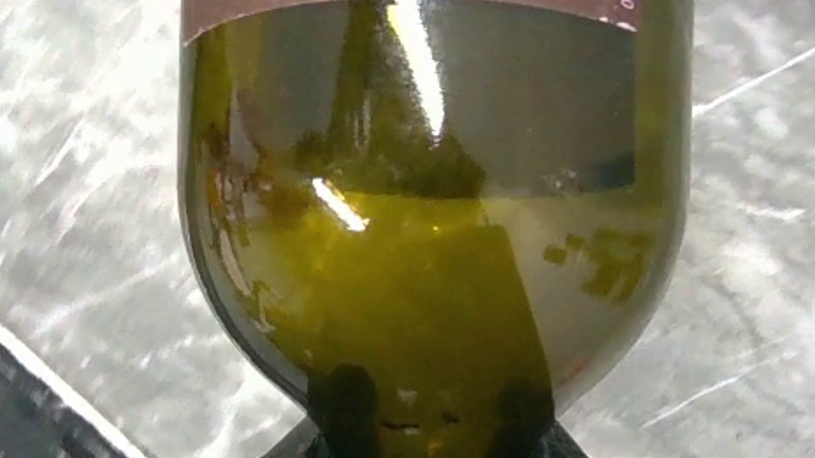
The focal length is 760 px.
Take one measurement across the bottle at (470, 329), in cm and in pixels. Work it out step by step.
Actual size: about 5.7 cm
Edge pixels: (227, 329), (641, 329)
Size in the image = 641 - 227 = 414 px
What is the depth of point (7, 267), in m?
0.24
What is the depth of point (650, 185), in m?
0.10
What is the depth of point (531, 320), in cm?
9.4
